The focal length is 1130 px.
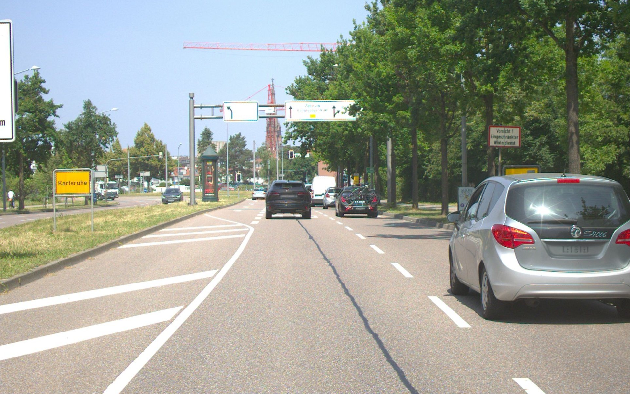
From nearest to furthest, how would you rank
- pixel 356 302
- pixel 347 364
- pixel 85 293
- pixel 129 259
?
pixel 347 364 < pixel 356 302 < pixel 85 293 < pixel 129 259

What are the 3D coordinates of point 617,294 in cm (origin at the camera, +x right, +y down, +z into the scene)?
(293, 94, 1093)

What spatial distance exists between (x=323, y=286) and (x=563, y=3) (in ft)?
34.9

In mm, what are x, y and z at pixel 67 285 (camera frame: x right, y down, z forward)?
(-3419, 1222, 15561)

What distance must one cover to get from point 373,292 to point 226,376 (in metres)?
6.47

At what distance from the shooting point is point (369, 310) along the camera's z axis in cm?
1283

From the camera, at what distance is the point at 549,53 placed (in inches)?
1296

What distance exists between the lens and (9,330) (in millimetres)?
11098

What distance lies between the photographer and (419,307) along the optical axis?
13217 mm

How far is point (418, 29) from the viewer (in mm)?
34316

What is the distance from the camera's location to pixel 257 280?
54.0 feet

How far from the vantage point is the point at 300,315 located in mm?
12357

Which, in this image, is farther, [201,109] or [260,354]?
[201,109]

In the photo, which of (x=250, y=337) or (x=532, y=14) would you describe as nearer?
(x=250, y=337)

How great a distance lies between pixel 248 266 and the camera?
19246 mm

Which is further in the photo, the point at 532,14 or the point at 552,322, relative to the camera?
the point at 532,14

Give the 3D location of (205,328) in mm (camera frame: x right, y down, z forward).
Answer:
(-1090, 1303, 11248)

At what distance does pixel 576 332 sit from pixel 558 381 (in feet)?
9.13

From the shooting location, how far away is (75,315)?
40.4 feet

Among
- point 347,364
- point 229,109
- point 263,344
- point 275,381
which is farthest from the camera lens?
point 229,109

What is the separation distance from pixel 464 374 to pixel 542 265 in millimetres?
2662

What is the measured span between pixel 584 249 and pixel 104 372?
4.83 m

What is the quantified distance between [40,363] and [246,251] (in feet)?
46.0
